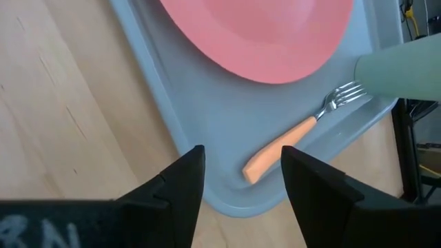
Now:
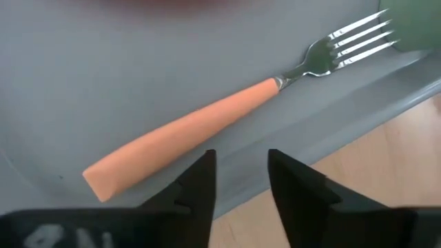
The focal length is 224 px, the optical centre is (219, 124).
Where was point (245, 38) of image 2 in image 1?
[300, 102]
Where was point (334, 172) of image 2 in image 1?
[336, 167]
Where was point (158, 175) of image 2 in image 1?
[266, 177]
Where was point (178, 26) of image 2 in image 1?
[274, 99]
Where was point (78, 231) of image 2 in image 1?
on the gripper
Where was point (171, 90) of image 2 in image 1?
[273, 133]
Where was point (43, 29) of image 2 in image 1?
[223, 109]
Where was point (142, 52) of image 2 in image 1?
[261, 115]
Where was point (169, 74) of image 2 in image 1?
[272, 125]
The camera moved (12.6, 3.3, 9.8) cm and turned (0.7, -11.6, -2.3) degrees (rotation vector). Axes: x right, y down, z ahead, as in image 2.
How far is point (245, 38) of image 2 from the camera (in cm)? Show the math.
Same point in image 1: (300, 102)
Lens distortion: small
With the camera's turn undone = (300, 102) rotated by (-0.7, 11.6, 2.3) degrees = (357, 107)
Parallax in x = 357 - 245 = 112 px
Pixels from centre = 357 - 219 = 138 px
Depth = (focal length * move right - pixels from centre * move ahead) / parallax = (224 * 12.6 - 138 * 9.8) / 112 = (2822.4 - 1352.4) / 112 = 1470 / 112 = 13.1 cm
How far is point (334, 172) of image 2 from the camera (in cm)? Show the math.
Same point in image 1: (336, 167)
Lens distortion: small
With the camera's turn undone = (336, 167) rotated by (-0.7, 11.6, 2.3) degrees = (400, 183)
Parallax in x = 400 - 334 = 66 px
Pixels from centre = 400 - 219 = 181 px
Depth = (focal length * move right - pixels from centre * move ahead) / parallax = (224 * 12.6 - 181 * 9.8) / 66 = (2822.4 - 1773.8) / 66 = 1048.6 / 66 = 15.9 cm
